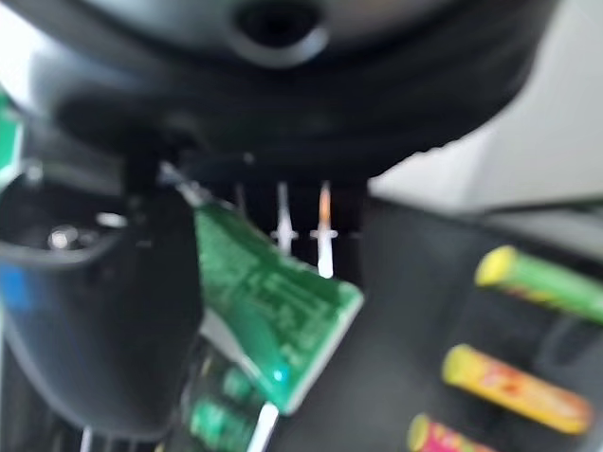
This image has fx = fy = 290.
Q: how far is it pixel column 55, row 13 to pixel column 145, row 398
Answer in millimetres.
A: About 66 mm
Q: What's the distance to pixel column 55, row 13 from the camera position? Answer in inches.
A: About 1.5 in
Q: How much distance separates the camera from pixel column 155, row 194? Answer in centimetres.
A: About 5.3 cm
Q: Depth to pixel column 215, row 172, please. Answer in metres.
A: About 0.066 m
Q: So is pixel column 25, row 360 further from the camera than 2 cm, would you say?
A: Yes
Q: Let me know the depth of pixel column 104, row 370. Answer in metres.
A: About 0.051 m
